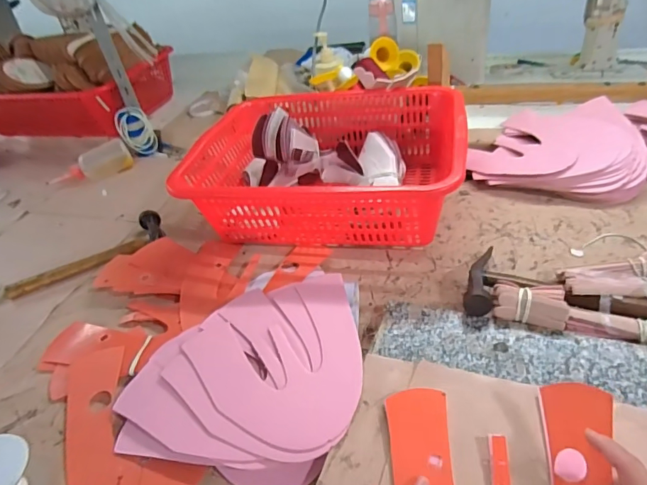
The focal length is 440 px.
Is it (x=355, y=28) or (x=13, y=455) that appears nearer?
(x=13, y=455)

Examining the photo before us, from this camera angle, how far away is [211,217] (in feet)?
2.198

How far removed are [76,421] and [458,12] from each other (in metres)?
0.959

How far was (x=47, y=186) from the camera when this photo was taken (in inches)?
36.40

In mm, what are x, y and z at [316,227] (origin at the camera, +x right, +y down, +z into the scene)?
(-8, -21, 648)

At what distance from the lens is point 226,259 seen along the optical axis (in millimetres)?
685

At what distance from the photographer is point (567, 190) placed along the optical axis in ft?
2.155

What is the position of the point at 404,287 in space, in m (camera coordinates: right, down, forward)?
(0.113, 0.062, 0.595)

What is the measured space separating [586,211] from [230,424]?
1.904 feet

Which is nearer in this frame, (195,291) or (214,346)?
(214,346)

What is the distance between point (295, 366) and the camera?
0.494 meters

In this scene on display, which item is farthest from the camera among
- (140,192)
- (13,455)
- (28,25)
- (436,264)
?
(28,25)

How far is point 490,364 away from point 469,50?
73.8 cm

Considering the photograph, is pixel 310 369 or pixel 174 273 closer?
pixel 310 369

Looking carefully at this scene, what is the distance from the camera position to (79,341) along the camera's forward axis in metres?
0.600

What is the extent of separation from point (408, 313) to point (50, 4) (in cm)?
78.3

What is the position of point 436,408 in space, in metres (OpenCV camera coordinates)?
(0.112, 0.163, 0.422)

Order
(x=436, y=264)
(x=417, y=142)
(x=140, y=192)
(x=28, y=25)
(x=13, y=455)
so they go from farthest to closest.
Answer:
1. (x=28, y=25)
2. (x=140, y=192)
3. (x=417, y=142)
4. (x=436, y=264)
5. (x=13, y=455)

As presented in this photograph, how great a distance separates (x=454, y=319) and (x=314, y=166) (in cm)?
38.0

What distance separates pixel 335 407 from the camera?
451 millimetres

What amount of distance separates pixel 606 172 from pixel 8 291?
91.3cm

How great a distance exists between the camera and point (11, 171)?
1033mm

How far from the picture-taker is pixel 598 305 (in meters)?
0.483
